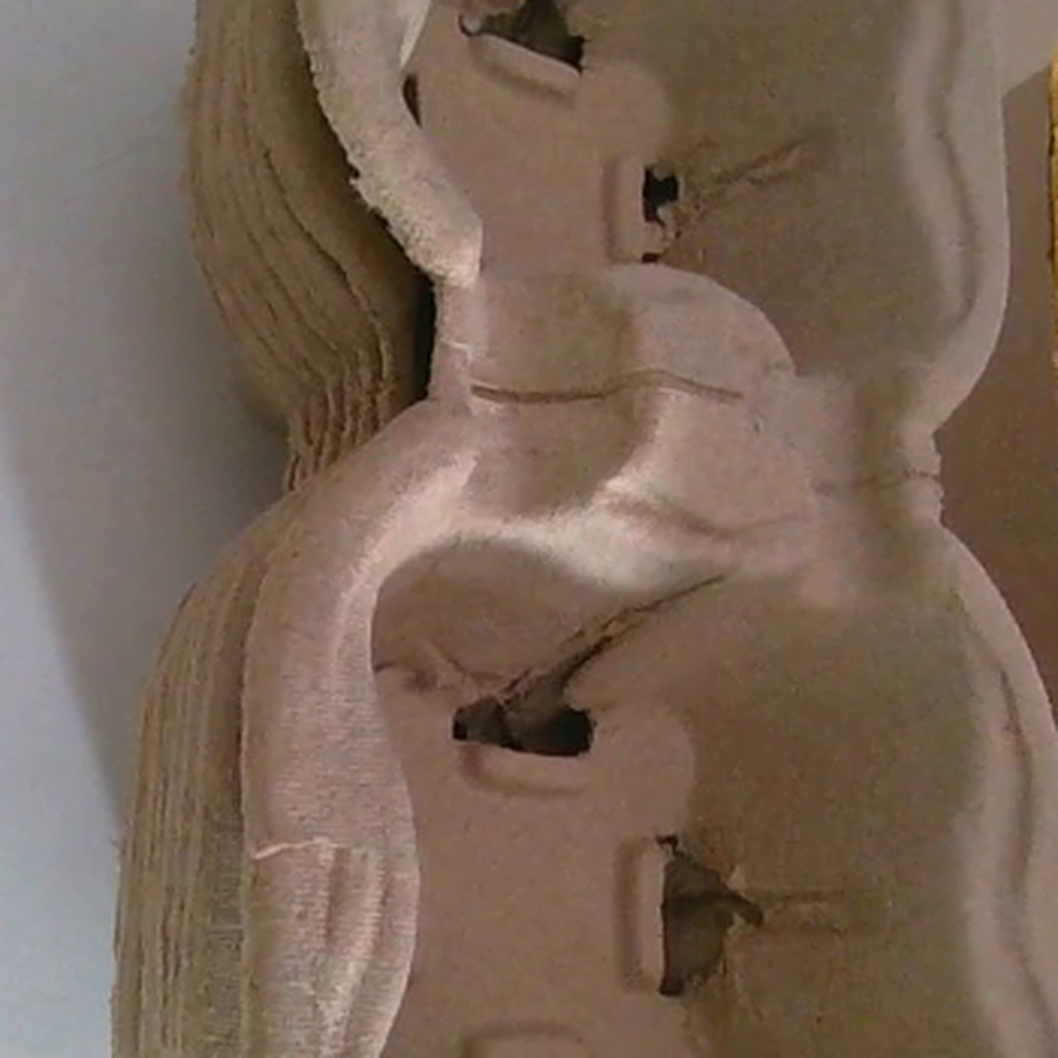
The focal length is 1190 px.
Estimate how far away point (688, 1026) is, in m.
0.160
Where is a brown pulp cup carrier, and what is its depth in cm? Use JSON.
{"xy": [604, 739], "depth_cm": 16.5}
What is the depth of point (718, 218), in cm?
18.6
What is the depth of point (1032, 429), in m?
0.214
